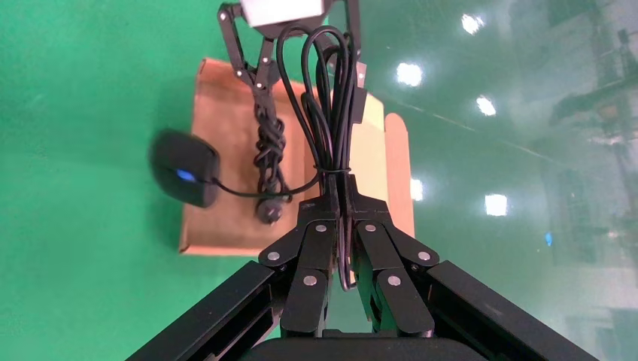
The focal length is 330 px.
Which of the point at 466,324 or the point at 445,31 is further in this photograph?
the point at 445,31

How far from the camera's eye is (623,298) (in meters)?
1.020

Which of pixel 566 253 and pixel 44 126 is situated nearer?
pixel 44 126

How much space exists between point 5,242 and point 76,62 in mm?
207

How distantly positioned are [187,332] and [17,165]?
0.379m

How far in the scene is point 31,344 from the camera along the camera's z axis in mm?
307

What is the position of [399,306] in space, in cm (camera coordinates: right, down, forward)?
(1.9, 3.0, 8.0)

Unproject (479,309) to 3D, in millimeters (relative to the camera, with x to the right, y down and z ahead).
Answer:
(39, 31, 80)

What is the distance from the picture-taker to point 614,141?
1.277 meters

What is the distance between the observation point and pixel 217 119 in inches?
17.63

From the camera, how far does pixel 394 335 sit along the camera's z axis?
0.248ft

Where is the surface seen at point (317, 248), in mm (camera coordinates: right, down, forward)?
(-1, 21, 106)

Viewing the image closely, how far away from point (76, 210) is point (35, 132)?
3.57 inches

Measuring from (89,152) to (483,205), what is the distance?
0.731 meters

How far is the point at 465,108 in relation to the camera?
2.552 ft

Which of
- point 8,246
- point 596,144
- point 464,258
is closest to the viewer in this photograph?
point 8,246

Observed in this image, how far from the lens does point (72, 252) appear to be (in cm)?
33.7

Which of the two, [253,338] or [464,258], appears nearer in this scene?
[253,338]

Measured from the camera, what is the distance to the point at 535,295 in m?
0.771

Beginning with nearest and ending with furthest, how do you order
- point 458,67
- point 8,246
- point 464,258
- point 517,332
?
point 517,332 < point 8,246 < point 464,258 < point 458,67

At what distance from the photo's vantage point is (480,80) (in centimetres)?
84.0

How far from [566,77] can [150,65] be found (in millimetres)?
1336

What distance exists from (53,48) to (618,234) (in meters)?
1.552
